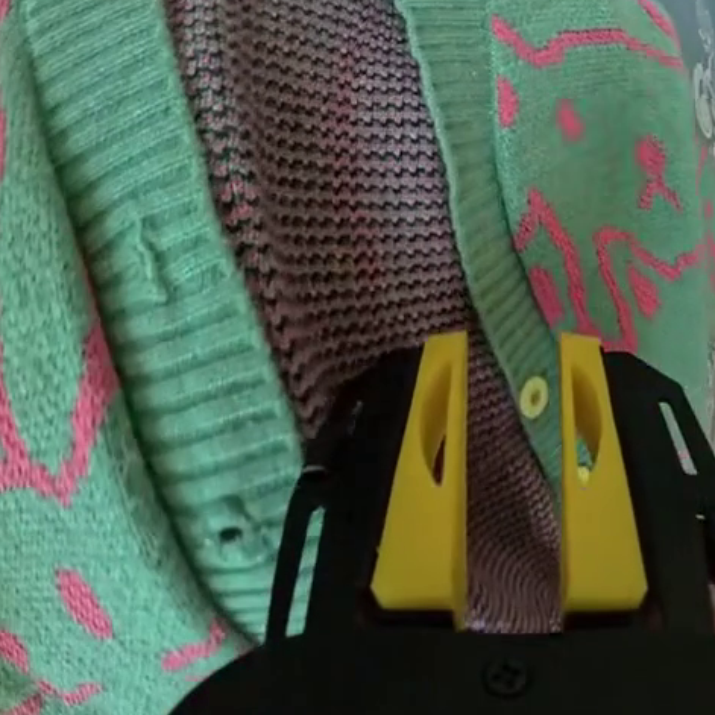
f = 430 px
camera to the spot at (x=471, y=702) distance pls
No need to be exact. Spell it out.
four centimetres
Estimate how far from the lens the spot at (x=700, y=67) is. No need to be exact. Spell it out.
thirty-three centimetres
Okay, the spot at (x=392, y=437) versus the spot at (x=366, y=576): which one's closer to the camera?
the spot at (x=366, y=576)
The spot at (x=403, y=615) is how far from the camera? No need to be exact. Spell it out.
six centimetres
